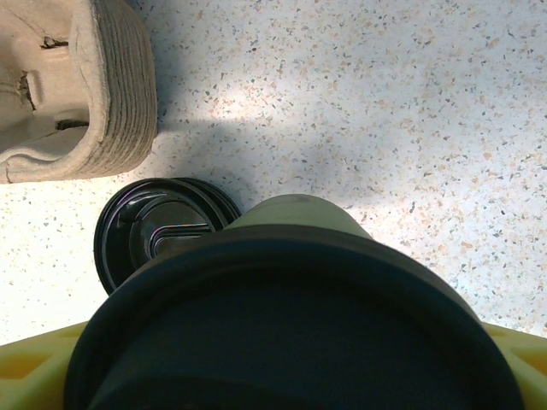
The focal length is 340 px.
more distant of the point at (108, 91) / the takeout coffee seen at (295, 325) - the point at (108, 91)
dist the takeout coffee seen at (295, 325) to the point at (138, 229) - 0.180 m
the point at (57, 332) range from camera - 0.079 m
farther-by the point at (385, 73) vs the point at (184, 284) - 0.156 m
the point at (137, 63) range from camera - 0.175 m
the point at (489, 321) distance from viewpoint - 0.232 m
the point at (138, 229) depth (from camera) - 0.211 m
